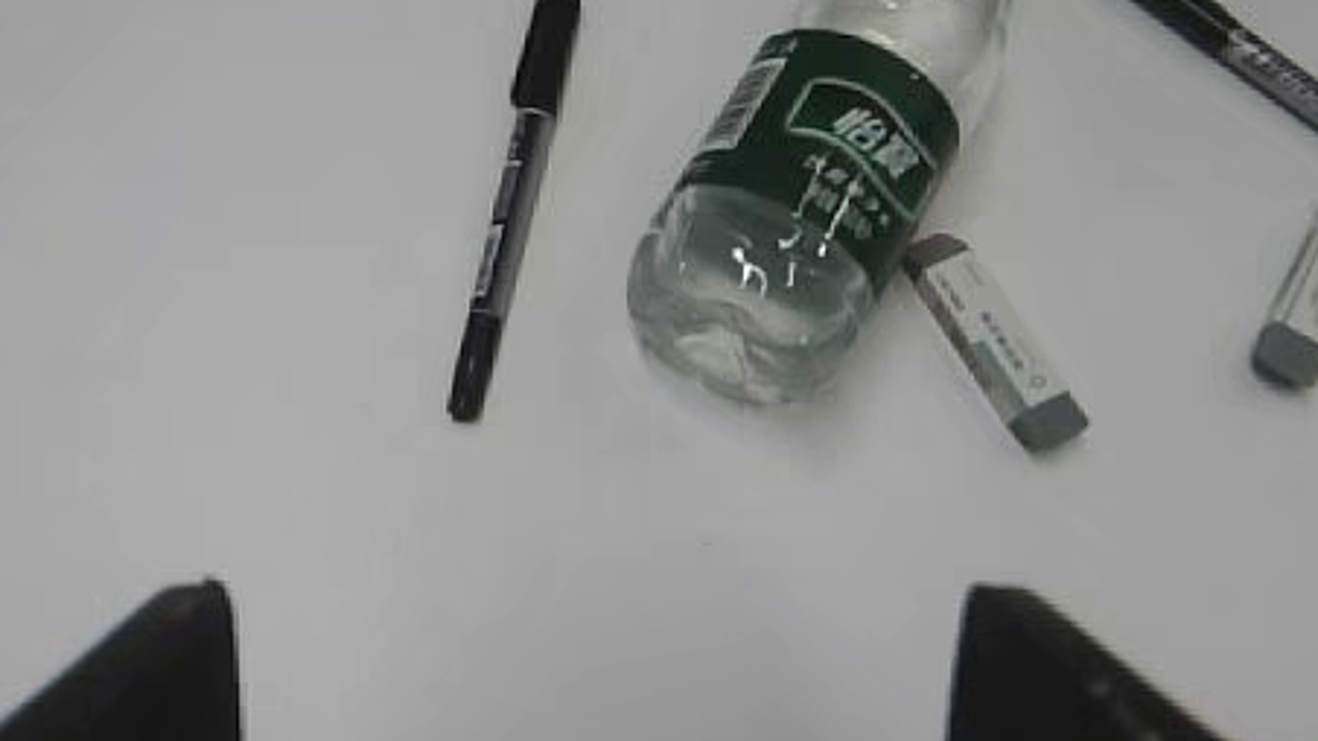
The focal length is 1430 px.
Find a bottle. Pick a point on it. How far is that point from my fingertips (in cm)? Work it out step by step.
Where the fingertips would meet: pixel (585, 686), depth ≈ 12.0 cm
Bottle: pixel (768, 255), depth ≈ 33.4 cm
Forward = object depth - fingertip depth = 33.4 - 12.0 = 21.4 cm
Right of the fingertips ≈ 4.7 cm
Down from the fingertips ≈ -4.4 cm
Distance = sqrt(forward^2 + right^2 + down^2) = sqrt(21.4^2 + 4.7^2 + (-4.4)^2) = 22.3 cm
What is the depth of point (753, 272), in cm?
33.5
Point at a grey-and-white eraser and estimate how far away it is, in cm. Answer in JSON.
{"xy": [1304, 319], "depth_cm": 37.3}
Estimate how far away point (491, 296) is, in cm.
37.6
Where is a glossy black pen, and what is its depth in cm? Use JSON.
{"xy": [561, 7], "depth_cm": 41.5}
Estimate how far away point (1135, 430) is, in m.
0.370
